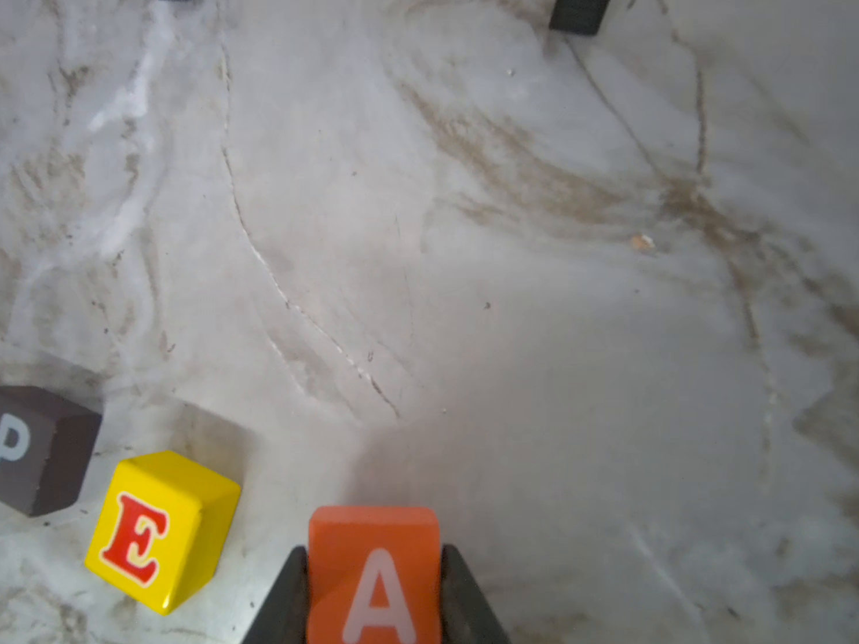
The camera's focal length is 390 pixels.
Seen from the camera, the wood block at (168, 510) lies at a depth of 0.100 m.
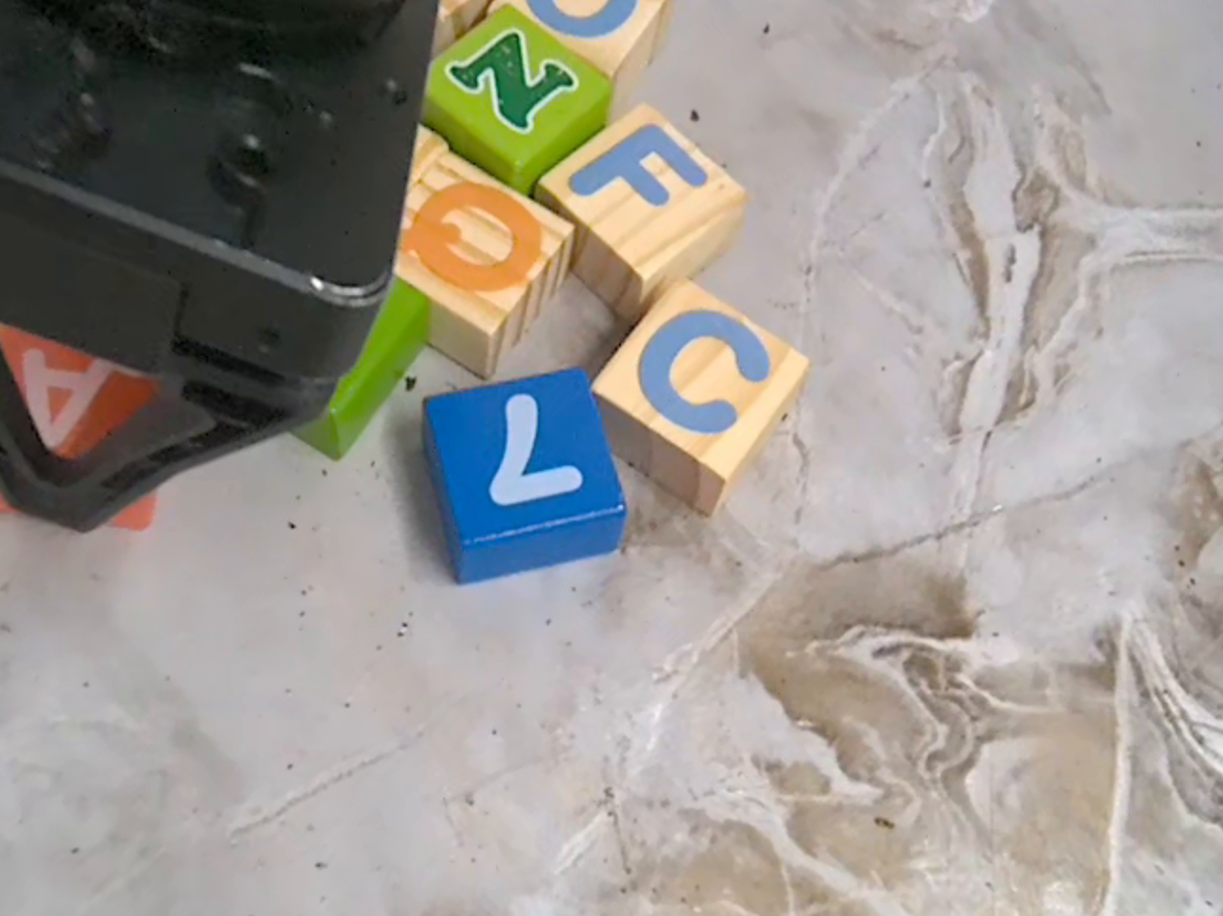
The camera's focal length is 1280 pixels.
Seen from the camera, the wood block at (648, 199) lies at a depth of 0.244 m.
